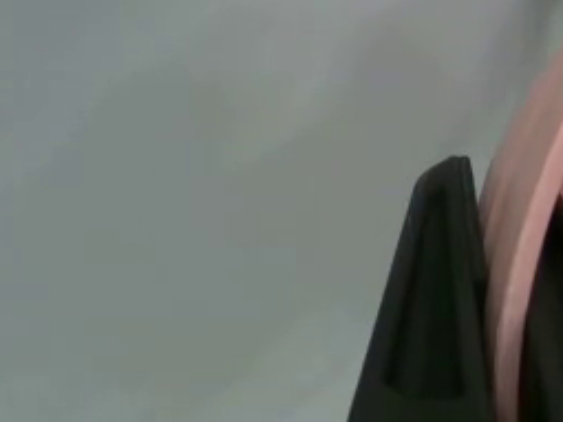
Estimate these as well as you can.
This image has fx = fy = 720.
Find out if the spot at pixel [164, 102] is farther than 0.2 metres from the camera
nope
